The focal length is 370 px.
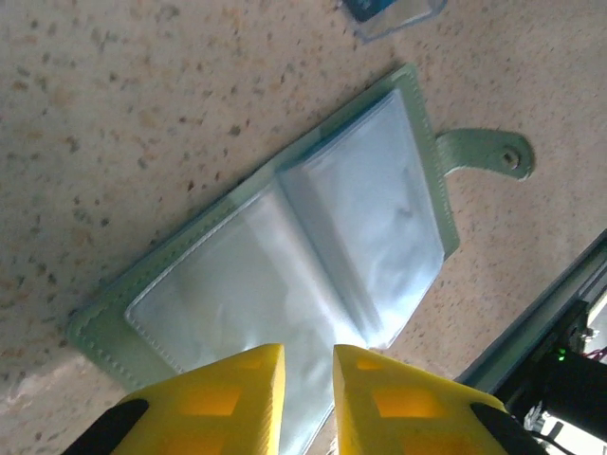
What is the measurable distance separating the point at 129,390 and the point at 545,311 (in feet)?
1.23

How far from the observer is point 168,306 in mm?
115

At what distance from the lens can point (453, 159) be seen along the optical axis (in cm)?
19.2

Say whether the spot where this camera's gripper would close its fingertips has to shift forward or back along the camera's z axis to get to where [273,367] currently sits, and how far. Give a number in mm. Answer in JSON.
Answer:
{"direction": "back", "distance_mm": 17}

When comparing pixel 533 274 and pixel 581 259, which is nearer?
pixel 533 274

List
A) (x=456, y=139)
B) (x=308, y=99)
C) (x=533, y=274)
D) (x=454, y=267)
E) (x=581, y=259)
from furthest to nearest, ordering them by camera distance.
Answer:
(x=581, y=259) → (x=533, y=274) → (x=454, y=267) → (x=456, y=139) → (x=308, y=99)

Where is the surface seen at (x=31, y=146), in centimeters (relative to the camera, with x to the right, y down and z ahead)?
(-6.6, -1.9, 8.8)

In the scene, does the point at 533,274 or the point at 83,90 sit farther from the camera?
the point at 533,274

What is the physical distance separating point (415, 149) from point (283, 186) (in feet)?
0.23

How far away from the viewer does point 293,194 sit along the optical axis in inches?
4.96

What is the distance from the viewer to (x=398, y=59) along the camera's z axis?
15.8 centimetres

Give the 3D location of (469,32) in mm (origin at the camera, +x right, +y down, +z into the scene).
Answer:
(85, -99, 186)

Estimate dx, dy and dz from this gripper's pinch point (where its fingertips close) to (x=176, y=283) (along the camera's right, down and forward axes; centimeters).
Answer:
(-4.1, -1.7, 2.2)

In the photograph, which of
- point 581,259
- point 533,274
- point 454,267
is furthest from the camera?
point 581,259

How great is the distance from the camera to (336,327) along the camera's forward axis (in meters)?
0.15

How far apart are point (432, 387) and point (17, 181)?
103 millimetres

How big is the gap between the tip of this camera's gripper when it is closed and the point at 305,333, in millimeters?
48

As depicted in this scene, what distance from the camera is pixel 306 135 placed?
5.30 inches

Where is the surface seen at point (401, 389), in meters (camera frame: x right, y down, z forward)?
(0.018, 0.030, 0.068)

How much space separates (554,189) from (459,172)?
5.68 inches

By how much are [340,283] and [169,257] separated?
6.7cm

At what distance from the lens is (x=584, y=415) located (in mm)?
298

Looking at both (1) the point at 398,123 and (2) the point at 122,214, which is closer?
(2) the point at 122,214

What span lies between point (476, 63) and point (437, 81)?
0.04 meters

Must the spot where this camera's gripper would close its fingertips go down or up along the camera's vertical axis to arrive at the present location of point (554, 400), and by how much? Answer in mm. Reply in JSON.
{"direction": "down", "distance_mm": 117}

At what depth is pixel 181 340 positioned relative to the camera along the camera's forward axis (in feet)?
0.39

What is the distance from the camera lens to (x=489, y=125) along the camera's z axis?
0.21 meters
